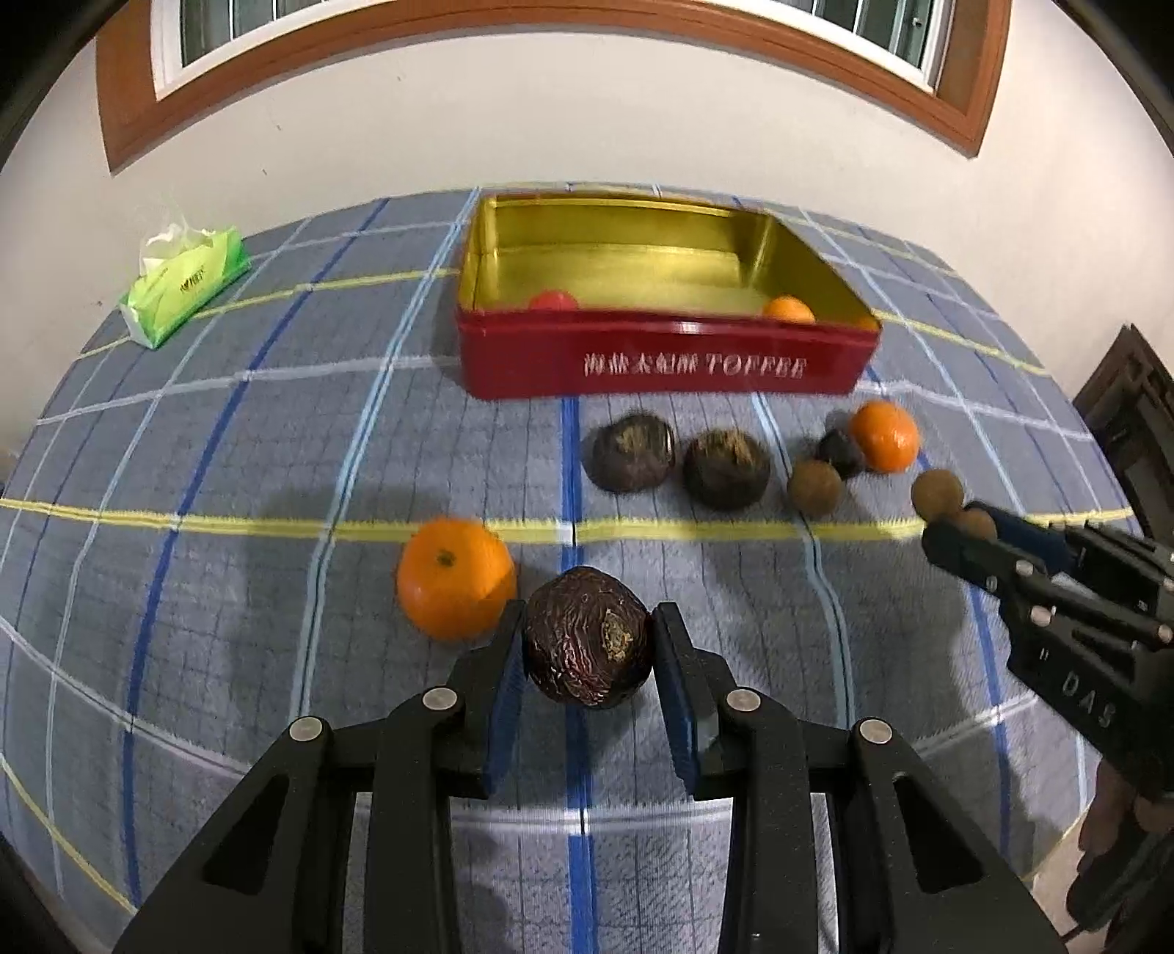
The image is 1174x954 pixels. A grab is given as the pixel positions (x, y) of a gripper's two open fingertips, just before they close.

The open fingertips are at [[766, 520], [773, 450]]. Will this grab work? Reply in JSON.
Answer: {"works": false, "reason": "slips"}

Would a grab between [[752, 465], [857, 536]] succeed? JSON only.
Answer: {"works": false, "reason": "blocked"}

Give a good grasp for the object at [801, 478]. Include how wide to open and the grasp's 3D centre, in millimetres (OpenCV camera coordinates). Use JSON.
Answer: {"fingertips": [[803, 451], [827, 554]], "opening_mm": 57, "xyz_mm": [104, 1, 189]}

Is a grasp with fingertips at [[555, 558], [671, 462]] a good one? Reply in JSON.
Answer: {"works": false, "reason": "finger_hits_object"}

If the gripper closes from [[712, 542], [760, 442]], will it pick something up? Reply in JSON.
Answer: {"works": true}

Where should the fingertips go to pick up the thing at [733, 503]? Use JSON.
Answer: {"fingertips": [[684, 529], [765, 443]]}

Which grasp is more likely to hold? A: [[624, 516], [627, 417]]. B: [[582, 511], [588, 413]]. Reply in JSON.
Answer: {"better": "A", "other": "slips"}

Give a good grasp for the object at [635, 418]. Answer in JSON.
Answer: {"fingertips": [[599, 416], [651, 525]]}

